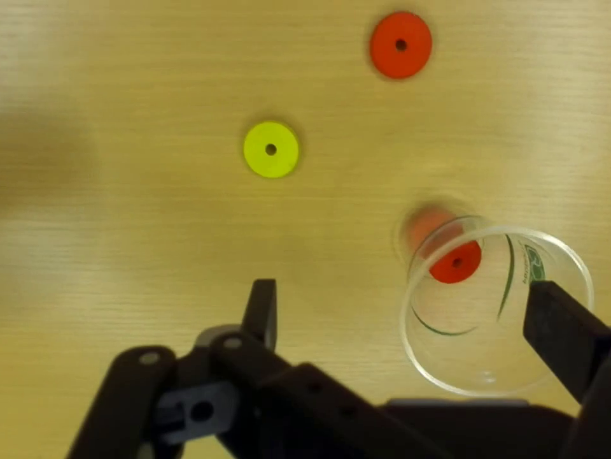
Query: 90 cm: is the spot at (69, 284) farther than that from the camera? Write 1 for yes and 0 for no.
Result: 0
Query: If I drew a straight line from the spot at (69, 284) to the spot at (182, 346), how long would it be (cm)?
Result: 9.4
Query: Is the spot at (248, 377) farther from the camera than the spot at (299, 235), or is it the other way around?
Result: spot at (299, 235)
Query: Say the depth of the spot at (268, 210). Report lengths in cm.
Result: 32.4
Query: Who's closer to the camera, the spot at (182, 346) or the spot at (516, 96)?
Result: spot at (516, 96)
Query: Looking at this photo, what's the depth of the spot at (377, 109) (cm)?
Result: 30.0
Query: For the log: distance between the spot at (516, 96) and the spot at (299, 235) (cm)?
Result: 16.8
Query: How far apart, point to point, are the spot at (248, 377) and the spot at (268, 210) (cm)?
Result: 22.8
